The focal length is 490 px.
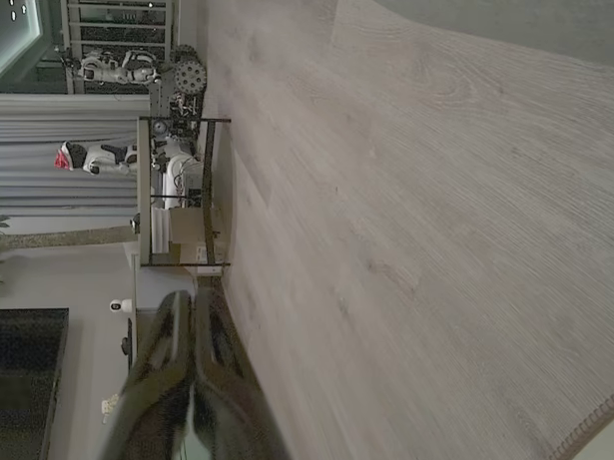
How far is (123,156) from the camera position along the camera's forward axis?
11.135 ft

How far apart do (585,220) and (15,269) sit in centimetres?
314.2

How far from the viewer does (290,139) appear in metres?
1.602

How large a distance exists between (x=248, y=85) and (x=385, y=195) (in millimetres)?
1227

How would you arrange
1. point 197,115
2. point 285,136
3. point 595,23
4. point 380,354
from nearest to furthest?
point 595,23
point 380,354
point 285,136
point 197,115

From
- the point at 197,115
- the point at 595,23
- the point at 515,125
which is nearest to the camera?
the point at 595,23

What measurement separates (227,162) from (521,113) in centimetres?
196.4

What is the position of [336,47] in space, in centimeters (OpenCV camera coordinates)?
(6.8, -43.7, 124.2)

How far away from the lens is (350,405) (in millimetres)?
1231

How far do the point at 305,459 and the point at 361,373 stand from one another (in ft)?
1.837

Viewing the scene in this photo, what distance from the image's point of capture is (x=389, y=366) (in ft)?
3.456

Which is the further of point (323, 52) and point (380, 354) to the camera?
point (323, 52)

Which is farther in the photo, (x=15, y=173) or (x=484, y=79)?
(x=15, y=173)

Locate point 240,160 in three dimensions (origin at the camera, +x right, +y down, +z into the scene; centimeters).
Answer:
(-30.0, -31.4, 225.8)

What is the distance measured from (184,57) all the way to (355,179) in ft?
8.318

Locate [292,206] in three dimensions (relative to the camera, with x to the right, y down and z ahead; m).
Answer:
(-0.049, -0.073, 1.598)

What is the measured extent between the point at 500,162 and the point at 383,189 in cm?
32.7

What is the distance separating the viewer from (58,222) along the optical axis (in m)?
3.485

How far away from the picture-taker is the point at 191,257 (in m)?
2.469

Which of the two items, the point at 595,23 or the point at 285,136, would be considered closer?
the point at 595,23

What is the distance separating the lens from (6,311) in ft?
8.211

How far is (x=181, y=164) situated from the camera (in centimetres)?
319.3

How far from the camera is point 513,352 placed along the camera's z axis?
73.7 centimetres
